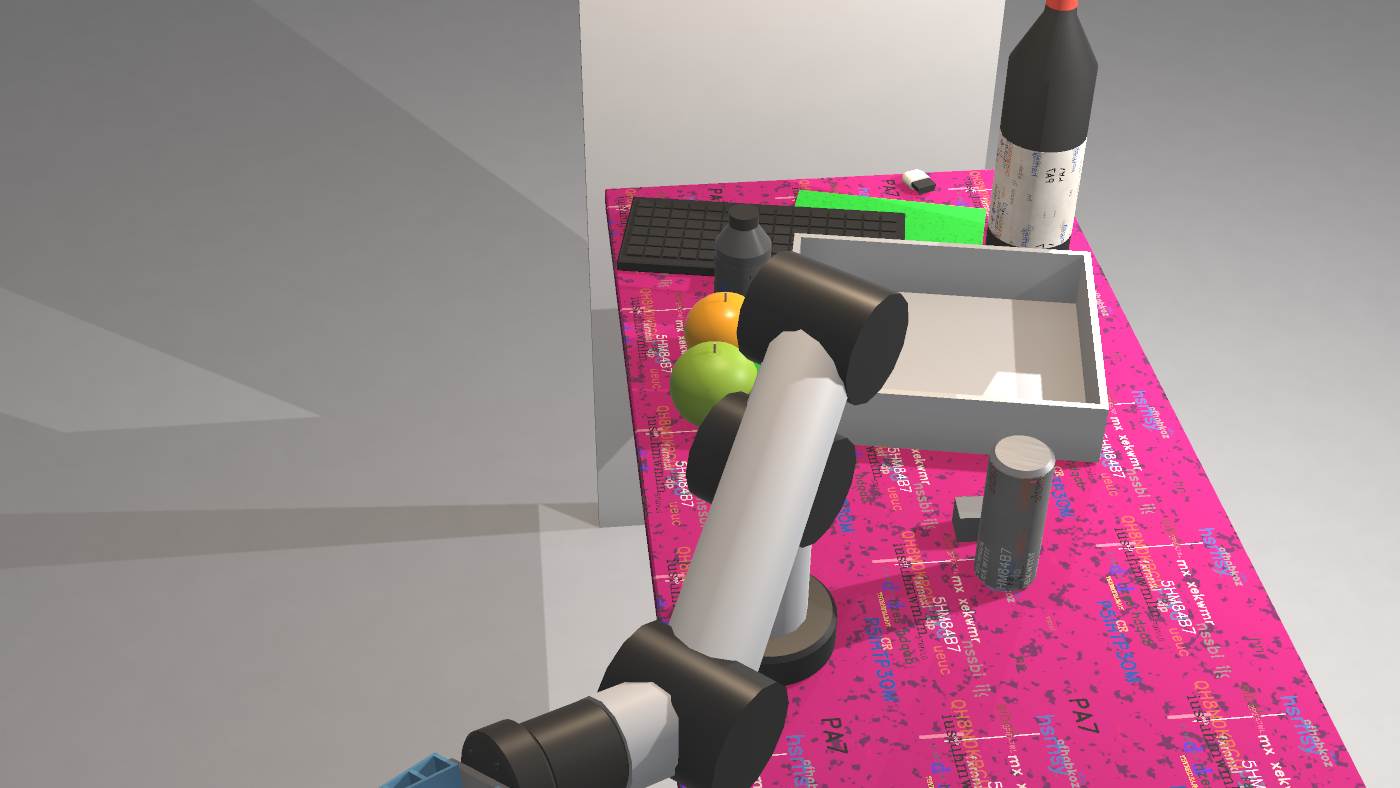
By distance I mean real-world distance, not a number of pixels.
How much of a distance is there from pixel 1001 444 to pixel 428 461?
154.7 centimetres

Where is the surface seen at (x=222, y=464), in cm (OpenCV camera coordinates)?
(-76.0, 11.2, 282.6)

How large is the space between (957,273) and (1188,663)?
0.529m

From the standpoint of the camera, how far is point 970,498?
155.5 cm

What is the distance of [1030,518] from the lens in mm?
1449

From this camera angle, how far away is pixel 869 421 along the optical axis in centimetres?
163.2

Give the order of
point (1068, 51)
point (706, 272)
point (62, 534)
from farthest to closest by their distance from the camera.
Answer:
point (62, 534) > point (706, 272) > point (1068, 51)

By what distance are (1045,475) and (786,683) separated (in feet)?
0.874

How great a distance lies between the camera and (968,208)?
1.977 metres

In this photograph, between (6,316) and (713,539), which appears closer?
(713,539)

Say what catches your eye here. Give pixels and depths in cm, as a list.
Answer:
- plug [918, 181]: 200.6 cm
- bottle [1043, 132]: 176.2 cm

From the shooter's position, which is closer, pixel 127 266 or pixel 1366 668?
pixel 1366 668

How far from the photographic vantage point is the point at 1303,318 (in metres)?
3.160

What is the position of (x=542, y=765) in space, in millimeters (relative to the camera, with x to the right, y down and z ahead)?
(-95, 224, 1069)

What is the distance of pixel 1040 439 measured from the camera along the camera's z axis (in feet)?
5.327

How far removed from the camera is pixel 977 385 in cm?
171.9

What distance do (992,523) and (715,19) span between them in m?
0.968

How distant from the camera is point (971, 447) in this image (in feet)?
5.375
